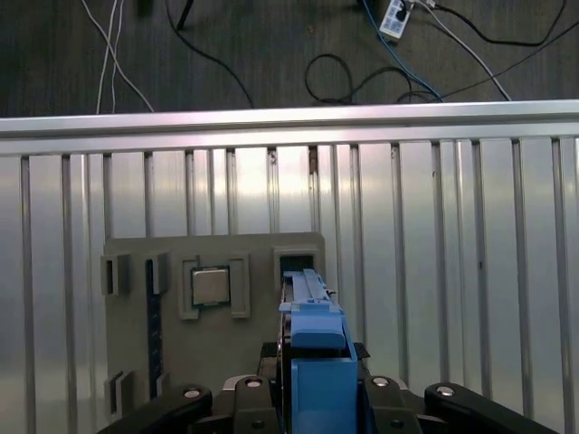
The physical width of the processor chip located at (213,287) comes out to 3.3 cm.
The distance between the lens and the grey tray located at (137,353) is 33.4 cm.
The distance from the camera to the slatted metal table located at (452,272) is 34.8 cm.
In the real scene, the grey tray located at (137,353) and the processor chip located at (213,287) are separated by 9.7 cm, point to point.
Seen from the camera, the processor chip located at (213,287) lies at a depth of 32.8 cm.
